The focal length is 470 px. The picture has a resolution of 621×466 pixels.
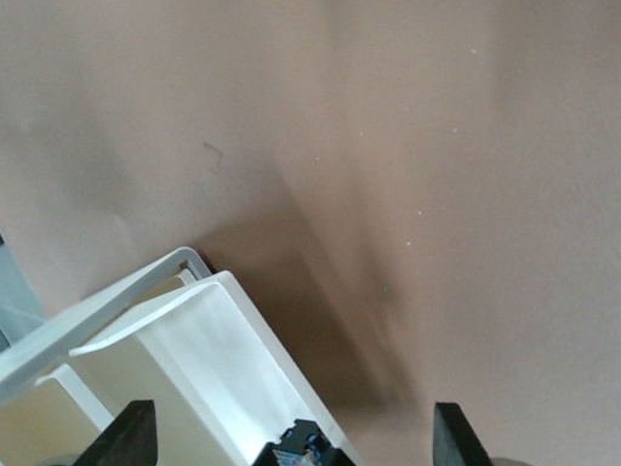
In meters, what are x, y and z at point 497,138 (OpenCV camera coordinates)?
(0.102, -0.051, 0.254)

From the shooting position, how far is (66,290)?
2.263 feet

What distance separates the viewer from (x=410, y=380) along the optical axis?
381 mm

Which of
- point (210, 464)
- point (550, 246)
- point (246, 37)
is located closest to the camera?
point (550, 246)

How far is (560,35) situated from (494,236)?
0.113 meters

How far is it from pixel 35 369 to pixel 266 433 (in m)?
0.182

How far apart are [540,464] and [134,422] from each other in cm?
33.3

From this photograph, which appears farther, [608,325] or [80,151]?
[80,151]

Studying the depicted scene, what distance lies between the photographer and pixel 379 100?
0.282 m

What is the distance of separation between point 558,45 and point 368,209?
149 millimetres

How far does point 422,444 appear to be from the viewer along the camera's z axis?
0.412 meters

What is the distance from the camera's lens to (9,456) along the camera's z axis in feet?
1.034

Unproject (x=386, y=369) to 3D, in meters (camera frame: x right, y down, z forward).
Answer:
(0.064, 0.115, 0.391)

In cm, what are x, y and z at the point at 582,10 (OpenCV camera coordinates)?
(12.1, -9.9, 20.8)

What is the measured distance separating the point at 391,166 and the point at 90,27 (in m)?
0.281

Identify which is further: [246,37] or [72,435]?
[72,435]

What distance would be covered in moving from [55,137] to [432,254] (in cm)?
41.9

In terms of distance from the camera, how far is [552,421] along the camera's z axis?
0.320 m

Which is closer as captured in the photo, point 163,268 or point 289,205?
point 289,205

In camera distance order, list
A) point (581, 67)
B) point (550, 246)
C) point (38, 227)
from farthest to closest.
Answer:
point (38, 227), point (550, 246), point (581, 67)

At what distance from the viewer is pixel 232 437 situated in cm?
42.6

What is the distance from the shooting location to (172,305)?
29.1 cm

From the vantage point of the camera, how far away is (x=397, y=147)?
0.290 m
